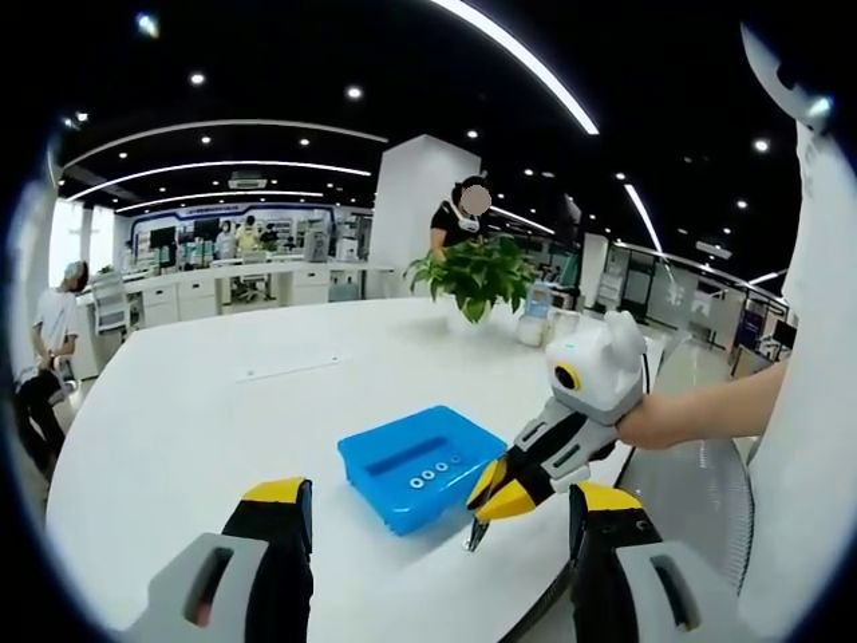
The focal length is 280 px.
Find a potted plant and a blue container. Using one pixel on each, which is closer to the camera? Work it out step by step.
Potted plant: pixel (484, 273), depth ≈ 76.3 cm
Blue container: pixel (418, 465), depth ≈ 34.1 cm
Compare the depths: 34.1 < 76.3
Answer: blue container
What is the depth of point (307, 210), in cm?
492.4
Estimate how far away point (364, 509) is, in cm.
26.3
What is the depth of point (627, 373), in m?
0.185
